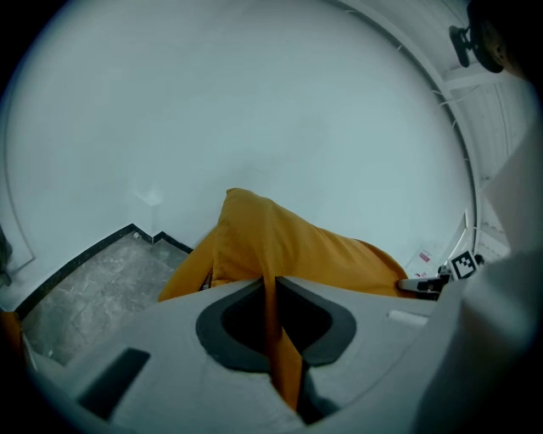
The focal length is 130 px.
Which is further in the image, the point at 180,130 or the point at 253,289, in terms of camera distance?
the point at 180,130

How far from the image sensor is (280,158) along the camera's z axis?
2.438 ft

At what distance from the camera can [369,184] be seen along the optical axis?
0.776 metres

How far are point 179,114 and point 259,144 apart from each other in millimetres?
602

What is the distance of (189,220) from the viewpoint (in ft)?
2.986

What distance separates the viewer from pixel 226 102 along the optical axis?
604 millimetres

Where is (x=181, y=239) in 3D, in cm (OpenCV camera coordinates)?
(-79.8, 21.1, 98.7)

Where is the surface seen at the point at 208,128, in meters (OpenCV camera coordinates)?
(-0.397, -0.551, 0.666)

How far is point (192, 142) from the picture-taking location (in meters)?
0.696

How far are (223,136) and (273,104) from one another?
361 millimetres

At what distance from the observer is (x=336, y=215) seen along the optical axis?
875 mm

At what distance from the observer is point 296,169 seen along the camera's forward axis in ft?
2.512

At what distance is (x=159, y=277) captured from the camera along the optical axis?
722 millimetres

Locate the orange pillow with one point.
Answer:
(288,245)

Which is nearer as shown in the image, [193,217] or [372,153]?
[372,153]

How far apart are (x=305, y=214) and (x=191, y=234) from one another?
3.013ft

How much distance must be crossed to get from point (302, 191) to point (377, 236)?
0.811 meters

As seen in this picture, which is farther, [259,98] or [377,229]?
[377,229]
